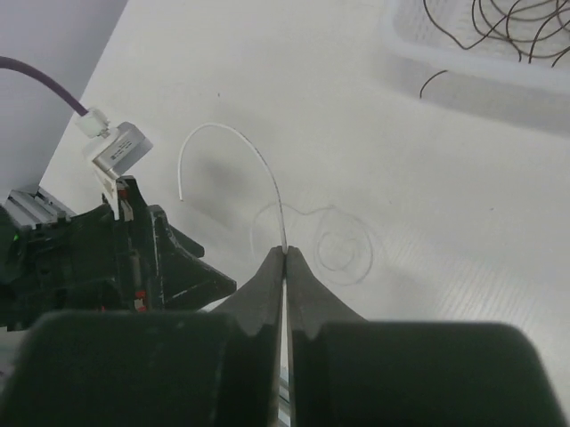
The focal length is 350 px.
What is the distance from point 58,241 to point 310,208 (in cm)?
26.0

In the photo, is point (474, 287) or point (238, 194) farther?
point (238, 194)

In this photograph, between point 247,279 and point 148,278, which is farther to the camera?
point 247,279

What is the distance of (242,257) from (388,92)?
269mm

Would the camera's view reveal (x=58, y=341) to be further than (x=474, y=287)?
No

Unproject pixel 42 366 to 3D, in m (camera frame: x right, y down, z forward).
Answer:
(-0.022, 0.013, 0.030)

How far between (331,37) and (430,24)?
5.18 inches

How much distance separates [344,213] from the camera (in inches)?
15.93

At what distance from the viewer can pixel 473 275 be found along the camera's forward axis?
1.125ft

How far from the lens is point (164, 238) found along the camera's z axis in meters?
0.28

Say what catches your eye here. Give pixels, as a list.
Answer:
- hair-thin white wire (229, 128)

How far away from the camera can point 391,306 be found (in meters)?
0.37

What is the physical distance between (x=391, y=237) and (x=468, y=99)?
0.17 m

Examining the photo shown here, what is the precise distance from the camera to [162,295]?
0.909 feet

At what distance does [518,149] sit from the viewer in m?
0.35

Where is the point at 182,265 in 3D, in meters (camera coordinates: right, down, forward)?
(-0.088, 0.040, 0.296)

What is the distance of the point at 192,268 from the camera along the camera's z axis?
30.3cm

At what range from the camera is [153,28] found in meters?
0.59
